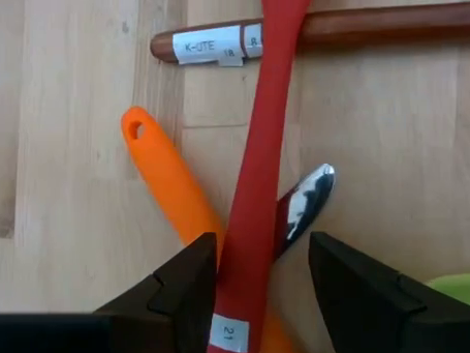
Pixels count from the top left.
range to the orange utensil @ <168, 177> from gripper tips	46mm
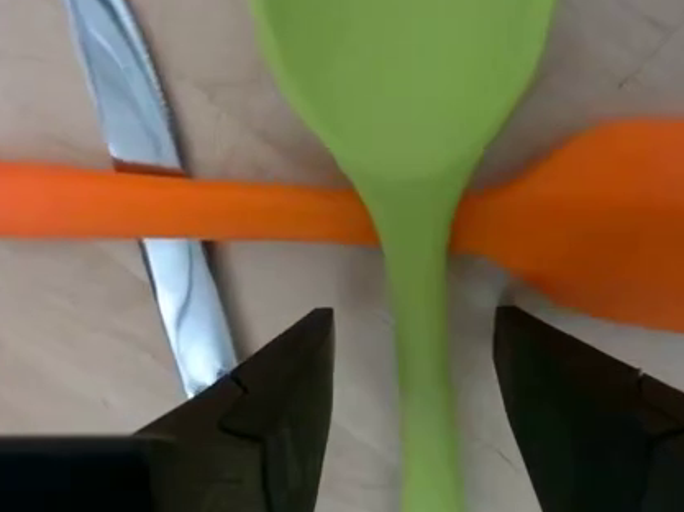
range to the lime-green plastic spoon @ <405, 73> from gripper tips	54mm
